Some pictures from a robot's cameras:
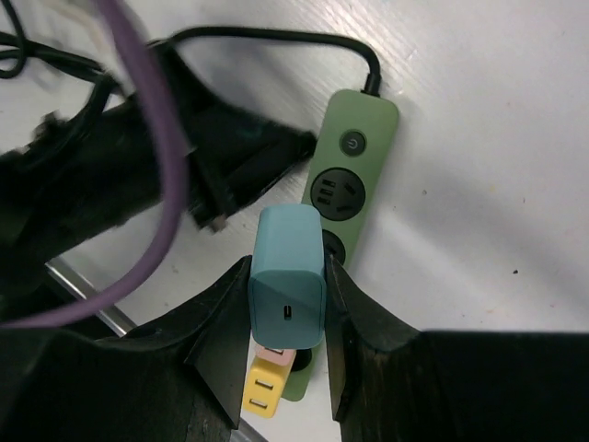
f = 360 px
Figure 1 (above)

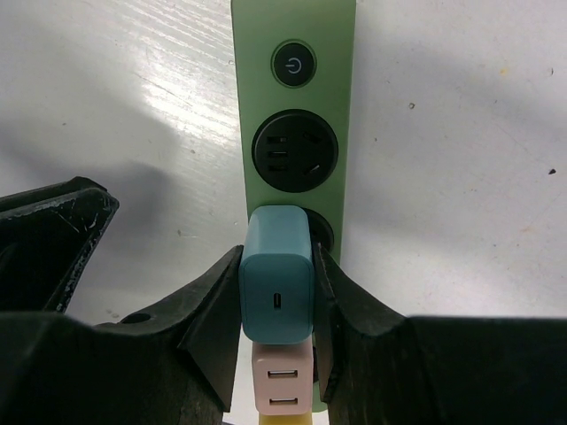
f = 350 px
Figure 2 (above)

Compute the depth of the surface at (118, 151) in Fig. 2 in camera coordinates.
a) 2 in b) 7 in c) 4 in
b)
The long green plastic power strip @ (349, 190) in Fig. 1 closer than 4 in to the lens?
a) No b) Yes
a)
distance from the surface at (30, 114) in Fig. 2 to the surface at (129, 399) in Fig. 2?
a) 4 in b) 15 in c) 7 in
c)
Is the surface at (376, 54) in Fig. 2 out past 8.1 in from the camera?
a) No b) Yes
a)
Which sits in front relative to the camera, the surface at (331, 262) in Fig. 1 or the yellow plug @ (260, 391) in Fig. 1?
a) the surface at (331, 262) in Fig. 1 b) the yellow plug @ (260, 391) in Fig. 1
a)
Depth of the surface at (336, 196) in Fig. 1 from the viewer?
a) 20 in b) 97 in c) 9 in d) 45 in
c)
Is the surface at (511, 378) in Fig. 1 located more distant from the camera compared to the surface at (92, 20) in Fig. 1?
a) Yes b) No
b)
